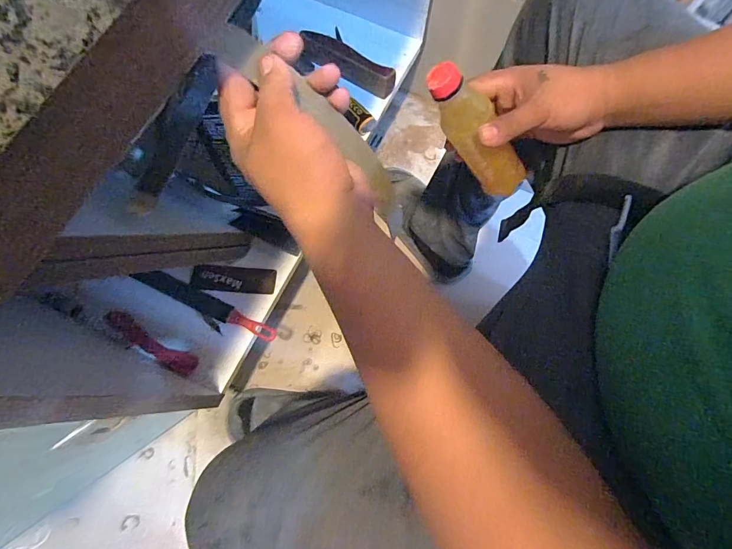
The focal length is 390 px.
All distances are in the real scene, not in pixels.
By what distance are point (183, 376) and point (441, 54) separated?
74.6cm

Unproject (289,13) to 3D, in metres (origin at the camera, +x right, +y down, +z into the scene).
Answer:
(-0.157, -0.535, 0.800)

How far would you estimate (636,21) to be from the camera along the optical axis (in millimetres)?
385

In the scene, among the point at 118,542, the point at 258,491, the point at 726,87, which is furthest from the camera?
the point at 118,542

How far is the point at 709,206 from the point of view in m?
0.24

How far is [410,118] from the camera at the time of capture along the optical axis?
3.045ft

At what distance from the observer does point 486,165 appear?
41.7 centimetres

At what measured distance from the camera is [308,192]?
0.742 ft

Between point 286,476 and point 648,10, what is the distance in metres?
0.52

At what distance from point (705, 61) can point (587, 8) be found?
142 millimetres

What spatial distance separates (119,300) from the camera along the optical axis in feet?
1.95

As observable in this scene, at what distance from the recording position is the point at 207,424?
0.70 metres

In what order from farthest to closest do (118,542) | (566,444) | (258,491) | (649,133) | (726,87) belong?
(118,542), (649,133), (726,87), (258,491), (566,444)

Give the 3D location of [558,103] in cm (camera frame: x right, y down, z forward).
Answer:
(17.1, -15.2, 34.7)

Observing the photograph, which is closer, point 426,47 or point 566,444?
point 566,444

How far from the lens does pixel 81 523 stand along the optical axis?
0.67 m

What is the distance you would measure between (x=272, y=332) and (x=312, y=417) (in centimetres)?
34.2

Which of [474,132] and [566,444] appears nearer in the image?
[566,444]

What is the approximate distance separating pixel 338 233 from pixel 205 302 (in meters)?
0.46

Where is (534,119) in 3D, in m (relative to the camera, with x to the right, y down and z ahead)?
(0.152, -0.141, 0.355)

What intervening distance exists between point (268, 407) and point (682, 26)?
720mm

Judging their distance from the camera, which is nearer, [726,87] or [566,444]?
[566,444]

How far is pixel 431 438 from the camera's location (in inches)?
7.67
